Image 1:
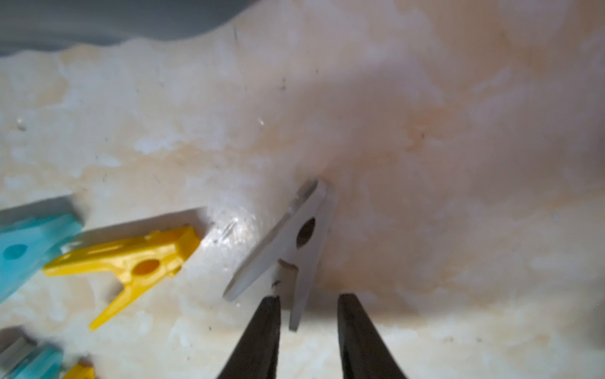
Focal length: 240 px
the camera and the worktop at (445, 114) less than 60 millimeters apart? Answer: no
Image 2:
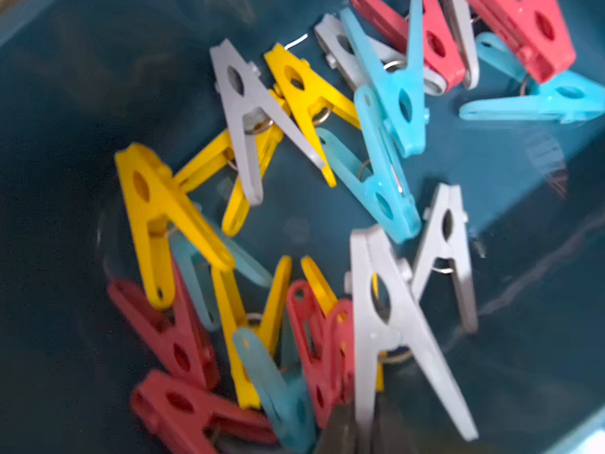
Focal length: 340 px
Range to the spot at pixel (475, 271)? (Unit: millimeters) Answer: 130
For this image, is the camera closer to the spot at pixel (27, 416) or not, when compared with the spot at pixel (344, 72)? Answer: yes
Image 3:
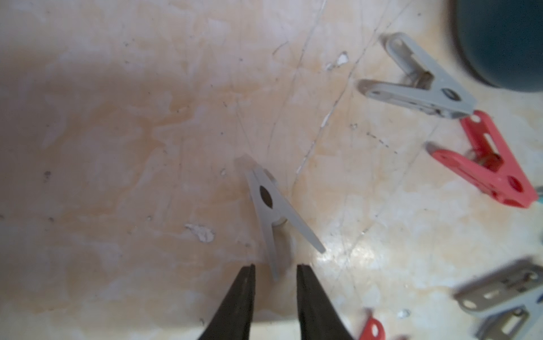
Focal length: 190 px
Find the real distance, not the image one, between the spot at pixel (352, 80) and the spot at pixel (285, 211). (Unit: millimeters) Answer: 78
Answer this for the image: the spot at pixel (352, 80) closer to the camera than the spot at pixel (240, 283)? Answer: no
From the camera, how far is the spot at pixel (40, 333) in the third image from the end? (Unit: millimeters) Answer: 115
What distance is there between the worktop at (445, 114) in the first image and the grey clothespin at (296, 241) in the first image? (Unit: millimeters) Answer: 67
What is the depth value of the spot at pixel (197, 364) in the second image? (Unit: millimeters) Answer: 141
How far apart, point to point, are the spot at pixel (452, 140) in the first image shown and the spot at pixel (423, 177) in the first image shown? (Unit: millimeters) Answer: 15
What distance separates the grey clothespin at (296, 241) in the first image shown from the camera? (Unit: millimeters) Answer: 93
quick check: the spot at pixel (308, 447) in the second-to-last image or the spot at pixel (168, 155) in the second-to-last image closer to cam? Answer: spot at pixel (308, 447) in the second-to-last image
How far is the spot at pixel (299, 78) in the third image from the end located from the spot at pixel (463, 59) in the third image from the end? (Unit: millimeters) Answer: 52
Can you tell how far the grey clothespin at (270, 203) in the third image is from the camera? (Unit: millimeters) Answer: 105
